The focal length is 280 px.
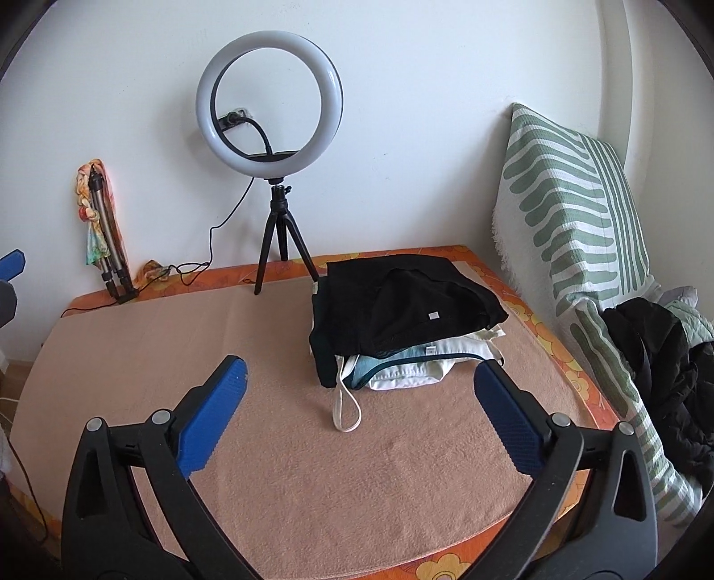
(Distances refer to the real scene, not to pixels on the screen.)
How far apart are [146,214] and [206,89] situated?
1.110 feet

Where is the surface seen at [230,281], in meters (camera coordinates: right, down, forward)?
(-0.286, -0.005, 0.578)

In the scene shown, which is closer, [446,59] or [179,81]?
[179,81]

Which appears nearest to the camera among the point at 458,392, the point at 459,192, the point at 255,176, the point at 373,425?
the point at 373,425

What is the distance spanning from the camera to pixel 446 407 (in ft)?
1.166

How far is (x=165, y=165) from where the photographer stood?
17.69 inches

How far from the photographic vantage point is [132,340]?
1.358 feet

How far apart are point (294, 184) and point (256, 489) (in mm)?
577

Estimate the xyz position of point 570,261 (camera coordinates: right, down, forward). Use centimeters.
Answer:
(48.4, -5.1, 48.7)

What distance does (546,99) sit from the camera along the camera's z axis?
1.848 feet

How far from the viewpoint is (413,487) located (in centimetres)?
26.2

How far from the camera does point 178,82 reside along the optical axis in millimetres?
352

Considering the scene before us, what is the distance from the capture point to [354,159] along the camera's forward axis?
0.583 meters

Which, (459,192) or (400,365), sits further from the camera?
(459,192)

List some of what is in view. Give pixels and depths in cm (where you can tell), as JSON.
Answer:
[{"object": "orange floral sheet", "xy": [546, 342], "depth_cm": 45.7}, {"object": "peach blanket", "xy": [277, 455], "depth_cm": 29.0}, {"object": "ring light tripod", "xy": [279, 241]}]

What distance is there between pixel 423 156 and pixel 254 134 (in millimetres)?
400

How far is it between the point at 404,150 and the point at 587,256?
20.63 inches

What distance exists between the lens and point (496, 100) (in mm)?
551
